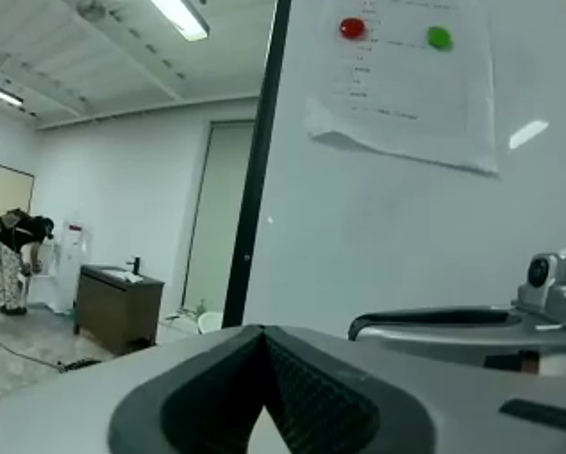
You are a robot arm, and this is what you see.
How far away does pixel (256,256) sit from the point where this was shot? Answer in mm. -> 274 millimetres
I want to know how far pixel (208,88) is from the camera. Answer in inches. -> 103.2 inches
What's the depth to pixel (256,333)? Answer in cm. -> 10.6 centimetres
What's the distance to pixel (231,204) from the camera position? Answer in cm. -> 270.3 centimetres
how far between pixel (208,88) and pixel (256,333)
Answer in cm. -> 305.7 centimetres
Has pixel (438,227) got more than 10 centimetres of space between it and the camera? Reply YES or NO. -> YES
